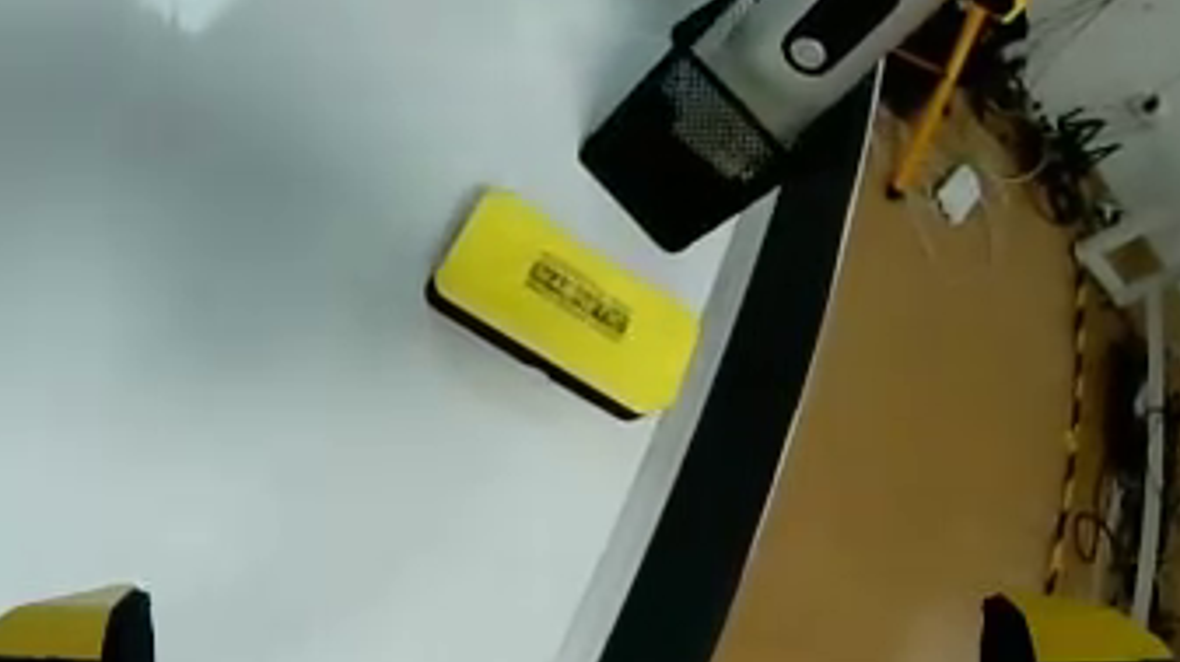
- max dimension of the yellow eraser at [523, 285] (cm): 10.8
